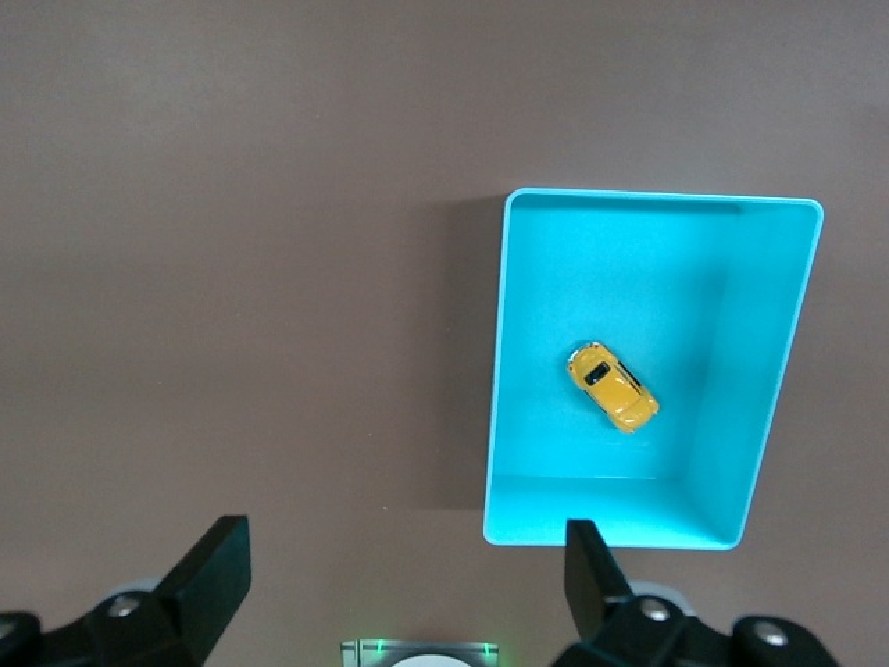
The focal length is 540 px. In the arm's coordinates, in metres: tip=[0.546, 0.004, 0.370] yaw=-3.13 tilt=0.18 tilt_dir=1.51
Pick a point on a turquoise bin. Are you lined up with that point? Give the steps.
Turquoise bin: pixel (686, 284)
Spot straight below the gripper: (437, 283)
Gap right in the image ~ 0.245 m
Gap up in the image ~ -0.004 m
Image right, in the arm's axes = (cos(yaw), sin(yaw)) = (cos(-3.13), sin(-3.13)) = (-1.000, -0.012)
Image up, in the arm's axes = (-sin(yaw), cos(yaw)) = (0.012, -1.000)
Move = gap right * image right + gap up * image up = 0.245 * (-1.000, -0.012) + (-0.004) * (0.012, -1.000) = (-0.245, 0.001) m
New position = tip + move = (0.546, 0.004) + (-0.245, 0.001) = (0.301, 0.005) m
Distance to move = sqrt((-0.245)**2 + 0.001**2) = 0.245 m
Lined up (within 0.02 m)? 0.245 >= 0.02, so no
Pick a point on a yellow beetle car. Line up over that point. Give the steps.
Yellow beetle car: pixel (597, 371)
Spot straight below the gripper: (437, 283)
Gap right in the image ~ 0.155 m
Gap up in the image ~ -0.084 m
Image right, in the arm's axes = (cos(yaw), sin(yaw)) = (cos(-3.13), sin(-3.13)) = (-1.000, -0.012)
Image up, in the arm's axes = (-sin(yaw), cos(yaw)) = (0.012, -1.000)
Move = gap right * image right + gap up * image up = 0.155 * (-1.000, -0.012) + (-0.084) * (0.012, -1.000) = (-0.156, 0.082) m
New position = tip + move = (0.546, 0.004) + (-0.156, 0.082) = (0.390, 0.086) m
Distance to move = sqrt((-0.156)**2 + 0.082**2) = 0.176 m
Lined up before the move (within 0.02 m)? 0.176 >= 0.02, so no
